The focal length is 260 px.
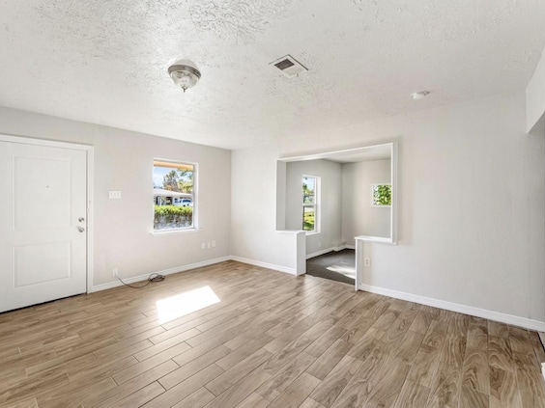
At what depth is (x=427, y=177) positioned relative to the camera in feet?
10.9

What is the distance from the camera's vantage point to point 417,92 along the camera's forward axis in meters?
2.77

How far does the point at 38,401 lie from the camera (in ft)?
5.62

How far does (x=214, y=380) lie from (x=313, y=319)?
1348 millimetres

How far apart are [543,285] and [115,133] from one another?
18.7ft

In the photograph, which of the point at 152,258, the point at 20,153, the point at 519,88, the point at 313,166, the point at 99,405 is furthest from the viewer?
the point at 313,166

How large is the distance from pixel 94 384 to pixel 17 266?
2351 mm

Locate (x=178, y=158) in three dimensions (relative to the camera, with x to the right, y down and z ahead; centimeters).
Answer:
(-177, -85, 483)

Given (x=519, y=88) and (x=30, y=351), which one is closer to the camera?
(x=30, y=351)

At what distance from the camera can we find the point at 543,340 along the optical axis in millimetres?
2453

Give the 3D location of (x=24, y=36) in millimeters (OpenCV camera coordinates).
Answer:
(-1731, -1173, 1785)

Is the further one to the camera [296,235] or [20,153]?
[296,235]

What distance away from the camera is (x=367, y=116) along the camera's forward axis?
140 inches

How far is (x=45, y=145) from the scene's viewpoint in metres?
3.37

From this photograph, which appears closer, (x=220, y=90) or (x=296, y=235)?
(x=220, y=90)

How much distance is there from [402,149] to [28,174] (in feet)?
16.0

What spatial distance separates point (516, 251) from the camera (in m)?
2.77

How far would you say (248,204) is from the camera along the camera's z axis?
17.9 feet

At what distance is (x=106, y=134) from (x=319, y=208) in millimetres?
4780

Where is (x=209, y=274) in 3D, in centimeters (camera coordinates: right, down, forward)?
(-114, 127, 464)

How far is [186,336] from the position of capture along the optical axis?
2.57 meters

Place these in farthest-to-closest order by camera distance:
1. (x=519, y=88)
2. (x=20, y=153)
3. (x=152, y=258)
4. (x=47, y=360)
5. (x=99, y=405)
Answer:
(x=152, y=258)
(x=20, y=153)
(x=519, y=88)
(x=47, y=360)
(x=99, y=405)

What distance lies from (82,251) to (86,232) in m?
0.27
